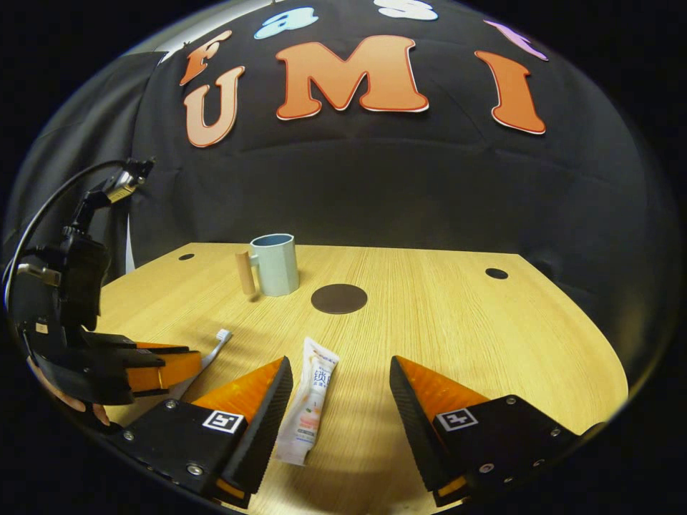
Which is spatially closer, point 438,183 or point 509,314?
point 509,314

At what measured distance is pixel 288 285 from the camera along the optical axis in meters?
0.374

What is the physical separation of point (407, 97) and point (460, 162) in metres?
0.192

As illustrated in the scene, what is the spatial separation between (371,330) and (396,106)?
0.476 m

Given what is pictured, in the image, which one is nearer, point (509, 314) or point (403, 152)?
point (509, 314)

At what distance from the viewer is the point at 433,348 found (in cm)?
23.6

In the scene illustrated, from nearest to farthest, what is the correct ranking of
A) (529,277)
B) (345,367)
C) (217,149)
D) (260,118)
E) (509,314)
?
(345,367), (509,314), (529,277), (260,118), (217,149)

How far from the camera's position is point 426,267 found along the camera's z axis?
44.6 centimetres

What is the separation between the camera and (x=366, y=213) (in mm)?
526

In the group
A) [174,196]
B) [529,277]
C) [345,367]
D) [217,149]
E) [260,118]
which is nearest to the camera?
[345,367]

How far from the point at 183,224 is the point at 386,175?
73.1 centimetres

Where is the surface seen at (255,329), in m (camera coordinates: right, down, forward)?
(-0.123, 0.114, 0.290)

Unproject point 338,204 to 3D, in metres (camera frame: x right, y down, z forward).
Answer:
(-0.012, -0.142, 0.532)

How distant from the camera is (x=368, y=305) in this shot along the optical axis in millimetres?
337

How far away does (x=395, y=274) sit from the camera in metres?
0.425

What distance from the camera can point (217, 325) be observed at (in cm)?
29.5

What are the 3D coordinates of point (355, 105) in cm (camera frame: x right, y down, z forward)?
(2.8, -37.0, 38.8)

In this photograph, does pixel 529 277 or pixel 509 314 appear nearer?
pixel 509 314

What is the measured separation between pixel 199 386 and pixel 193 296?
0.252 m

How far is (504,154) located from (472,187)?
124 millimetres

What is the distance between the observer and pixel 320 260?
20.12 inches

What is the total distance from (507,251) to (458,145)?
0.318 metres

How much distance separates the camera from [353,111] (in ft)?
1.301
